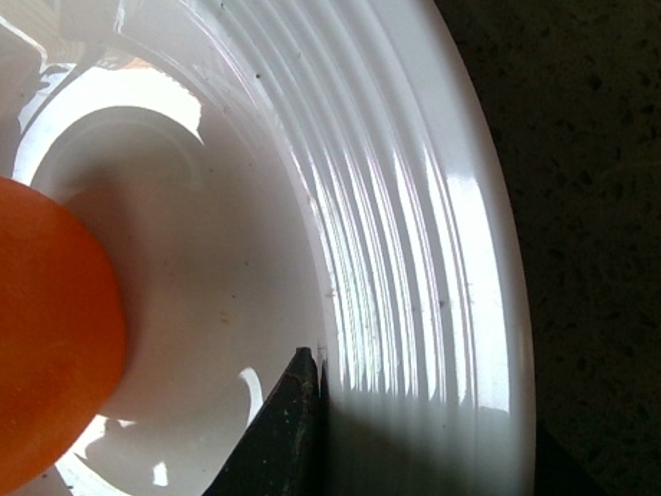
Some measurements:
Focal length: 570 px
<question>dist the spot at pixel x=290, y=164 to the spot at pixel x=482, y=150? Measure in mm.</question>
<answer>31 mm.</answer>
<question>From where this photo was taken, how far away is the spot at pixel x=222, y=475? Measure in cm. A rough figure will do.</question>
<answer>7 cm.</answer>
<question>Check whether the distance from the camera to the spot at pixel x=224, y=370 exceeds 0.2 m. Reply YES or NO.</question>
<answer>NO.</answer>
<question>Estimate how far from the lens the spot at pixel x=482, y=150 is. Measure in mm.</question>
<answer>65 mm.</answer>
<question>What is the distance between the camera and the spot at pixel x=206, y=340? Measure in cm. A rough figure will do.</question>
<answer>13 cm.</answer>
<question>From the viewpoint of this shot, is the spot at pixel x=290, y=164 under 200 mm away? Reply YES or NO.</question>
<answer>YES.</answer>
